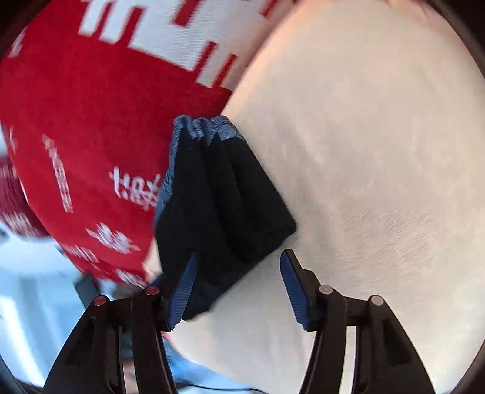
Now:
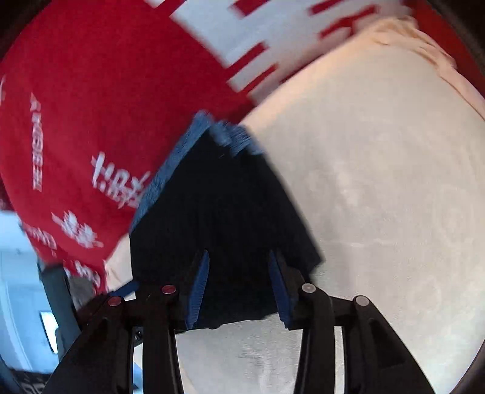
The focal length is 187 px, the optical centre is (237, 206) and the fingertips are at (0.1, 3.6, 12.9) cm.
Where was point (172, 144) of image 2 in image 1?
[170, 145]
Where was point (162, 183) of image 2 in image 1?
[169, 180]
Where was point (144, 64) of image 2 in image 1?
[123, 90]
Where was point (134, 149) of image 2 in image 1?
[141, 157]
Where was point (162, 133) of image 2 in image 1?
[159, 138]
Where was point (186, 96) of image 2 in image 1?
[167, 104]
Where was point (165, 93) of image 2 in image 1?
[150, 107]
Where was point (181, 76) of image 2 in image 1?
[156, 89]
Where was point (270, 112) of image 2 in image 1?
[244, 95]
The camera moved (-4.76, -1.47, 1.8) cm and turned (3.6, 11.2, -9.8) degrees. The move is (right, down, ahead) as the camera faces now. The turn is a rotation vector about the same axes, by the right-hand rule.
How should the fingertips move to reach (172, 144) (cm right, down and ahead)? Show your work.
In image 1: (170, 145)
Lens distortion: small
With the camera's turn undone = (170, 145) rotated by (-3.6, -11.2, 9.8) degrees = (139, 139)
Parallax in x = 139 − 172 = -33 px
Pixels from centre = 139 − 237 = -98 px
Depth = (focal length × move right − pixels from centre × move ahead) / parallax = (187 × (-4.76) − (-98) × 1.8) / (-33) = (-890.12 − (-176.4)) / (-33) = -713.72 / (-33) = 21.6 cm
Right of the camera ≈ -8.3 cm
Down from the camera ≈ -7.9 cm
From the fingertips = (right, down, depth) − fingertips = (-8.3, -7.9, 21.6) − (0.1, 3.6, 12.9) = (-8.4, -11.5, 8.7) cm
Between the fingers? no
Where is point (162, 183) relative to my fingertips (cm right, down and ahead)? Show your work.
In image 1: (169, 180)
Lens distortion: small
With the camera's turn undone = (169, 180) rotated by (-3.6, -11.2, 9.8) degrees = (130, 175)
Parallax in x = 130 − 162 = -32 px
Pixels from centre = 130 − 237 = -107 px
Depth = (focal length × move right − pixels from centre × move ahead) / parallax = (187 × (-4.76) − (-107) × 1.8) / (-32) = (-890.12 − (-192.6)) / (-32) = -697.52 / (-32) = 21.8 cm
Right of the camera ≈ -9.4 cm
Down from the camera ≈ -2.9 cm
From the fingertips = (right, down, depth) − fingertips = (-9.4, -2.9, 21.8) − (0.1, 3.6, 12.9) = (-9.5, -6.5, 8.9) cm
Between the fingers? no
